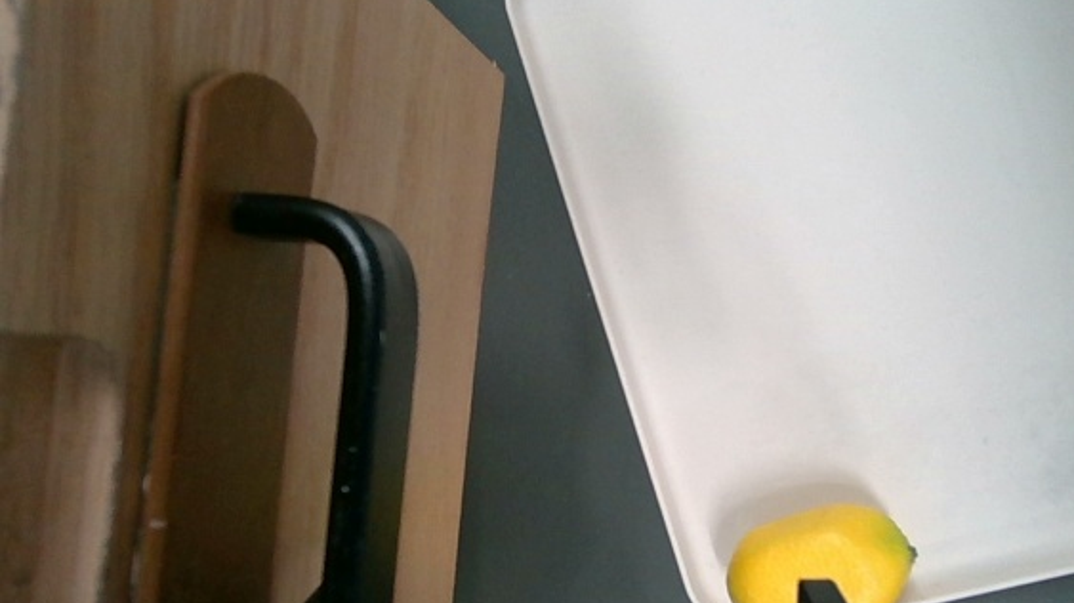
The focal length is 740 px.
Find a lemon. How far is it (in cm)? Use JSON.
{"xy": [849, 544], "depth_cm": 31.5}
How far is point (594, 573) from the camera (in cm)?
39.0
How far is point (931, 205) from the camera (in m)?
0.346
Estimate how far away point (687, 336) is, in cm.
37.6
